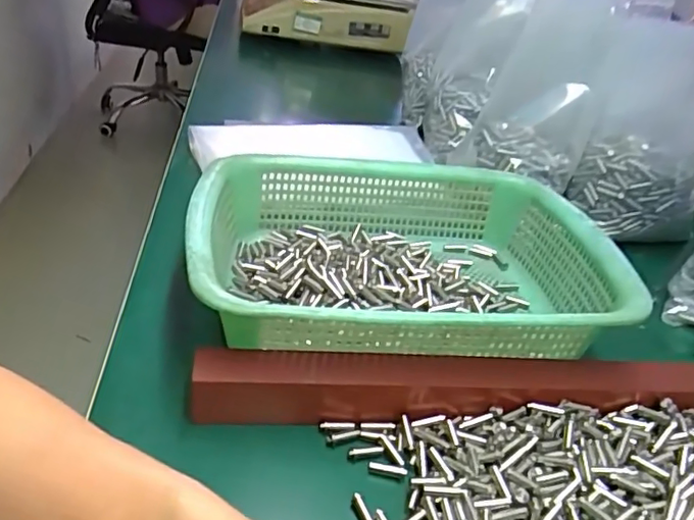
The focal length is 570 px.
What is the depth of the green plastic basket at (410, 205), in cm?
43.2
